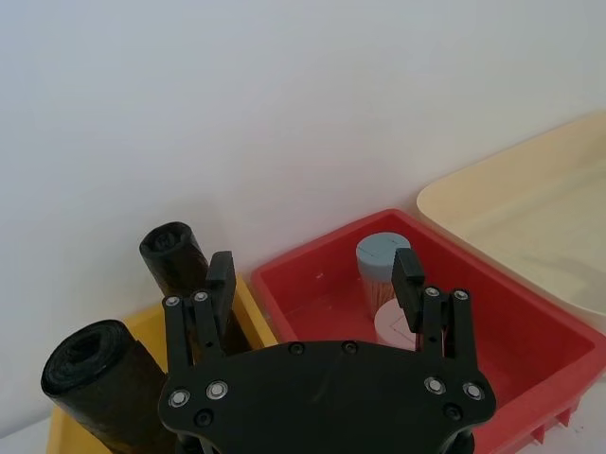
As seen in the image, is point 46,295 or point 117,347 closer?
point 117,347

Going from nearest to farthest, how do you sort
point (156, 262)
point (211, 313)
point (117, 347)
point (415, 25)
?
1. point (211, 313)
2. point (117, 347)
3. point (156, 262)
4. point (415, 25)

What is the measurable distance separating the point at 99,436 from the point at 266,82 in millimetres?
285

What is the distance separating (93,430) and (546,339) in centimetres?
31.1

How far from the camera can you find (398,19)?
35.8 centimetres

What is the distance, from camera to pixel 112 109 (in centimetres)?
28.8

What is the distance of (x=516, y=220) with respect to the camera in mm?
502

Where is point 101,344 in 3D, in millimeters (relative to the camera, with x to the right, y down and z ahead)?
(-109, 63, 200)

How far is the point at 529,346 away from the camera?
11.70 inches

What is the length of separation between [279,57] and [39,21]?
17.5 centimetres

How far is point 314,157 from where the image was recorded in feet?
1.231

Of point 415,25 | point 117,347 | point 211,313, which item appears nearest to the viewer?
point 211,313

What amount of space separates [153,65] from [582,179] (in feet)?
1.969

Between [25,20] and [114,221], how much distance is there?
0.528 ft

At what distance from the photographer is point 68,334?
37.5 cm

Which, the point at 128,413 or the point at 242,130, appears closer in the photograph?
the point at 128,413

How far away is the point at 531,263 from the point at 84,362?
0.450 metres

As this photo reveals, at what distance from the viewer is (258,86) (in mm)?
326

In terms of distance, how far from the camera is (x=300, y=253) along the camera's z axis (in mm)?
409

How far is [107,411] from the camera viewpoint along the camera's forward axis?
0.631 feet

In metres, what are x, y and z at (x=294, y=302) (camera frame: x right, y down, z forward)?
(-0.009, 0.083, 0.417)

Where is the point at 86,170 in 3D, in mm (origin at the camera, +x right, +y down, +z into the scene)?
(-177, -48, 304)
